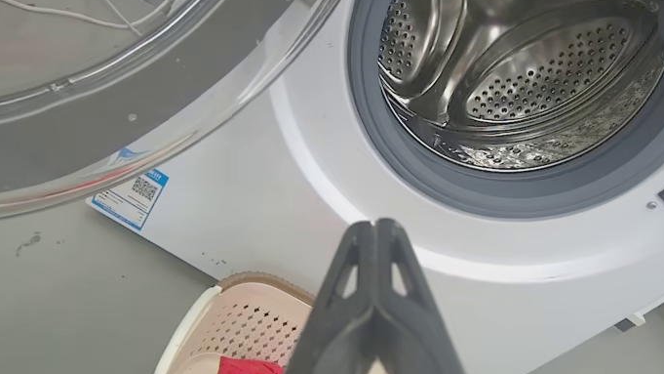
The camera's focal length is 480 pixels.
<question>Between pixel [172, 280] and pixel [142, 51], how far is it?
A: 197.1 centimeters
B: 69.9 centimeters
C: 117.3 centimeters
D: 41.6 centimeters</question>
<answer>D: 41.6 centimeters</answer>
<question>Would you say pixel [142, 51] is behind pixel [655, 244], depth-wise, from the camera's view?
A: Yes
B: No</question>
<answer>B: No</answer>
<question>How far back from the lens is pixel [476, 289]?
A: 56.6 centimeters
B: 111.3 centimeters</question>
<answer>A: 56.6 centimeters</answer>
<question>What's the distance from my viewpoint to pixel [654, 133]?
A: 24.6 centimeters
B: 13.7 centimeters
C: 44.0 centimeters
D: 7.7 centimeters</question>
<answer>C: 44.0 centimeters</answer>
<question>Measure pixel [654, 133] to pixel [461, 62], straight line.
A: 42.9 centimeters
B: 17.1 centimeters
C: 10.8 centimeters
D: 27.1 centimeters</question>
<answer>A: 42.9 centimeters</answer>
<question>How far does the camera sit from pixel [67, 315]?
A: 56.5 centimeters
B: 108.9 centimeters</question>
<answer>A: 56.5 centimeters</answer>
